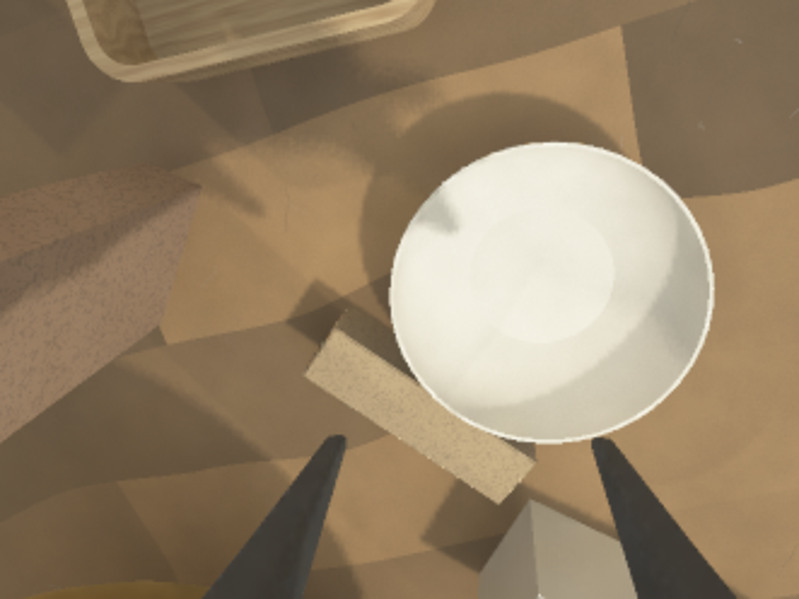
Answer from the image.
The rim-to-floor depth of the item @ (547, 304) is 2.6cm.
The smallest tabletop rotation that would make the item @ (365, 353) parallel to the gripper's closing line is 36 degrees.
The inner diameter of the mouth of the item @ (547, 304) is 9.4cm.
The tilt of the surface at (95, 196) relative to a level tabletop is 90 degrees.
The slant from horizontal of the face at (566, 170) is 40 degrees.
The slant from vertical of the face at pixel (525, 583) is 0 degrees.
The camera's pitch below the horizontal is 68 degrees.
